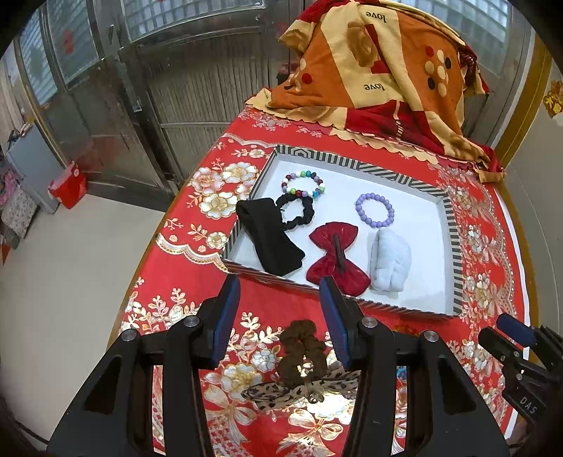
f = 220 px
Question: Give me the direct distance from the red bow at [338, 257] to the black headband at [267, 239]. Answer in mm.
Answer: Approximately 91 mm

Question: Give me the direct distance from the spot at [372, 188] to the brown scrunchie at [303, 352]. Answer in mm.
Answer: Approximately 285 mm

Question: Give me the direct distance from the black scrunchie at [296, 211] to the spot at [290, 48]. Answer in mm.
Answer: Approximately 611 mm

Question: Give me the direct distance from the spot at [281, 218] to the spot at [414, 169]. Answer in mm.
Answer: Approximately 325 mm

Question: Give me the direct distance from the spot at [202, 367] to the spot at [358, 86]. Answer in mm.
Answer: Approximately 612 mm

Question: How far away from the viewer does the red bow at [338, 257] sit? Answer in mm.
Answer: Approximately 264 mm

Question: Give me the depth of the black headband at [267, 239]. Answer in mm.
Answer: Approximately 258 mm

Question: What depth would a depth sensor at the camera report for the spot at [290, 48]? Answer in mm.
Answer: Approximately 533 mm

